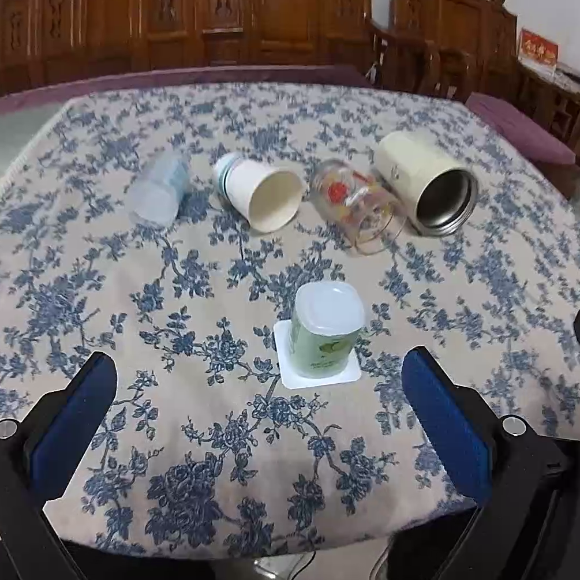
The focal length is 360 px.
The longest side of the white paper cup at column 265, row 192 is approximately 9.6 centimeters.
